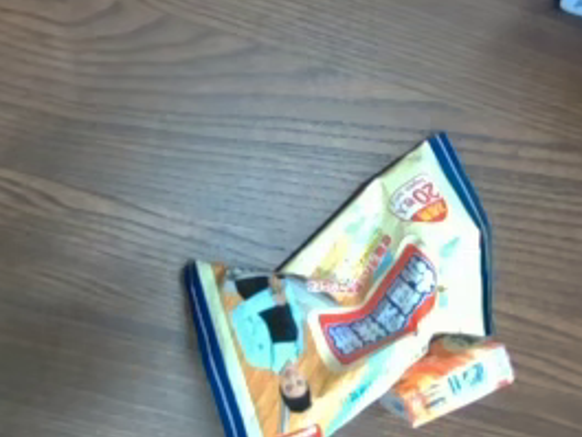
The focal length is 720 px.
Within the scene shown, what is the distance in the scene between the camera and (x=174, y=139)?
45.2 cm

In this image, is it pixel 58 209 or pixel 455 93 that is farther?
pixel 455 93

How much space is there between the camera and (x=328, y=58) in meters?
0.479

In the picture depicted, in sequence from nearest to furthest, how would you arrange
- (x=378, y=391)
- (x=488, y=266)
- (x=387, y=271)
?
(x=378, y=391)
(x=387, y=271)
(x=488, y=266)

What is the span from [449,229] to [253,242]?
4.84 inches

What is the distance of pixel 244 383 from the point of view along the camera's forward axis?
0.402m

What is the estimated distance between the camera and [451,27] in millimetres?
500

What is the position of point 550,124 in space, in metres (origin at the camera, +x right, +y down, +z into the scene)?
(0.181, -0.066, 0.515)

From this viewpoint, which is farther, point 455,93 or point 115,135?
point 455,93

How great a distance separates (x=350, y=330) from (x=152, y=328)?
123 millimetres

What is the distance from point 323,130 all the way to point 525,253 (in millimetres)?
166

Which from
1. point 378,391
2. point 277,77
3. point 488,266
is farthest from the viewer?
point 488,266

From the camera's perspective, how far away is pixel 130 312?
44.1 cm

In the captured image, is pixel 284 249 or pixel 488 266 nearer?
pixel 284 249

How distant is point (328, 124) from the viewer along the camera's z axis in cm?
47.7

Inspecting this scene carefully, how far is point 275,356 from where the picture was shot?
40.2cm

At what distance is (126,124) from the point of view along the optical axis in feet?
1.460

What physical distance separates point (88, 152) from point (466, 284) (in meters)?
0.248

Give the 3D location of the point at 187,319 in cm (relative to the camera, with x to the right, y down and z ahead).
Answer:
(-6.6, 6.4, 45.0)

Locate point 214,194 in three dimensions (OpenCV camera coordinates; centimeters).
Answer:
(-5.0, -1.5, 45.7)

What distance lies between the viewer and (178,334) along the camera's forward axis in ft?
1.470

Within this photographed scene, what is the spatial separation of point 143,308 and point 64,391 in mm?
70

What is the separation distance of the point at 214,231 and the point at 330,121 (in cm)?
10.7
